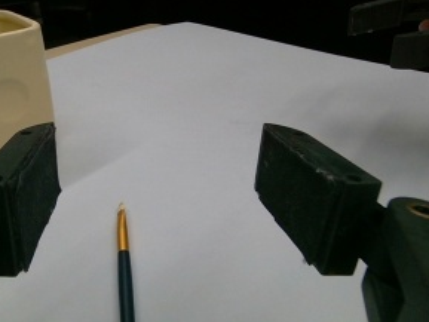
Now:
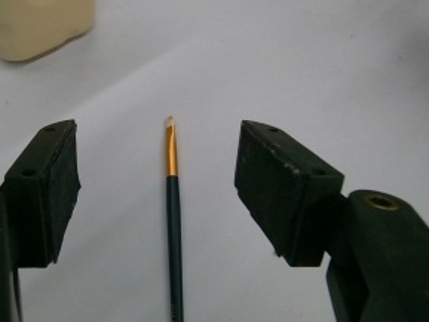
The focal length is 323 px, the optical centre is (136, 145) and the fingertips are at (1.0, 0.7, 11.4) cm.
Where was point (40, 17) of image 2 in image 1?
[5, 132]
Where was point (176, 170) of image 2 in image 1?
[127, 245]
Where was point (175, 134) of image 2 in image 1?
[126, 216]
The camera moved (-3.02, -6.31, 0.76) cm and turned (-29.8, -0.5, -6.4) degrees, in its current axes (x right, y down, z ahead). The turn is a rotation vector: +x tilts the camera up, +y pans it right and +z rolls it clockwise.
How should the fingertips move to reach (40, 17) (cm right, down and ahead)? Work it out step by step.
Match in image 1: (5, 132)
Lens distortion: small
With the camera's turn undone = (5, 132) rotated by (29.8, 0.5, 6.4) degrees = (-3, -76)
Shift in y = -76 - 17 = -93 px
Pixels from centre = -76 - 145 = -221 px
Depth = (focal length * move down - pixels from centre * move ahead) / shift = (323 * (-6.31) - (-221) * 0.76) / (-93) = (-2038.13 - (-167.96)) / (-93) = -1870.17 / (-93) = 20.1 cm
Right of the camera = (x - centre x) * depth / focal length = (40 - 136) * 20.1 / 323 = -6.0 cm
Down from the camera = (y - centre y) * depth / focal length = (17 - 145) * 20.1 / 323 = -8.0 cm
From the fingertips = (right, down, depth) - fingertips = (-6.0, -8.0, 20.1) - (1.0, 0.7, 11.4) = (-7.0, -8.7, 8.7) cm
Would closing now pinch that exact spot? no
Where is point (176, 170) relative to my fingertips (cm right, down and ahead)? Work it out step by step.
Match in image 1: (127, 245)
Lens distortion: small
With the camera's turn undone = (127, 245) rotated by (29.8, 0.5, 6.4) degrees = (129, 72)
Shift in y = 72 - 170 = -98 px
Pixels from centre = 72 - 145 = -73 px
Depth = (focal length * move down - pixels from centre * move ahead) / shift = (323 * (-6.31) - (-73) * 0.76) / (-98) = (-2038.13 - (-55.48)) / (-98) = -1982.65 / (-98) = 20.2 cm
Right of the camera = (x - centre x) * depth / focal length = (176 - 136) * 20.2 / 323 = 2.5 cm
Down from the camera = (y - centre y) * depth / focal length = (170 - 145) * 20.2 / 323 = 1.6 cm
From the fingertips = (right, down, depth) - fingertips = (2.5, 1.6, 20.2) - (1.0, 0.7, 11.4) = (1.5, 0.9, 8.8) cm
Would closing now pinch that exact spot? no
